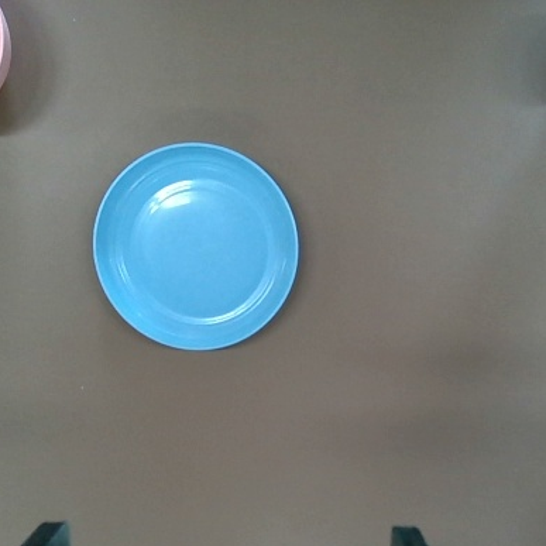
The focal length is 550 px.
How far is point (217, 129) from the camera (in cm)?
53.0
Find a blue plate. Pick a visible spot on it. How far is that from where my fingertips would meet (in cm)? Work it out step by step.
Where the fingertips would meet: pixel (235, 539), depth: about 16.4 cm
Blue plate: pixel (193, 246), depth: about 54.9 cm
Ahead = object depth - fingertip depth = 54.9 - 16.4 = 38.5 cm
Right of the fingertips: about -6.7 cm
Down from the fingertips: about -15.5 cm
Straight-line distance = sqrt(ahead^2 + right^2 + down^2) = sqrt(38.5^2 + (-6.7)^2 + (-15.5)^2) = 42.0 cm
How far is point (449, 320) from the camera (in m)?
0.566
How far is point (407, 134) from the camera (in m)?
0.530
